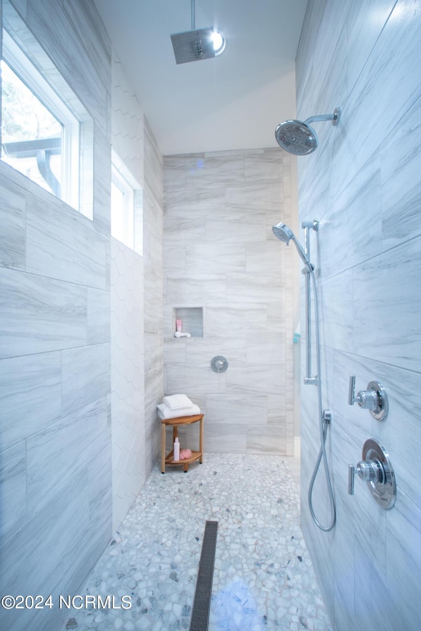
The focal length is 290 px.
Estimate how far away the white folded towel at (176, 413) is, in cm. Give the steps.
Edge pixels: (157, 413), (199, 407)
True span ≈ 34.6 cm
Span in the image = √((199 - 157)² + (413 - 407)²) = 42 px
Distance from the camera = focal length · true span / span in the image = 290 · 34.6 / 42 = 238.9 cm
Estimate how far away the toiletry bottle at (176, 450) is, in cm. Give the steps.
Edge pixels: (176, 435), (176, 462)
True span ≈ 21.6 cm
Span in the image = 462 - 435 = 27 px
Distance from the camera = focal length · true span / span in the image = 290 · 21.6 / 27 = 232.0 cm
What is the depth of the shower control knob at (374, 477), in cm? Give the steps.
Edge pixels: (375, 440), (375, 501)
True span ≈ 15.7 cm
Span in the image = 501 - 440 = 61 px
Distance from the camera = focal length · true span / span in the image = 290 · 15.7 / 61 = 74.6 cm
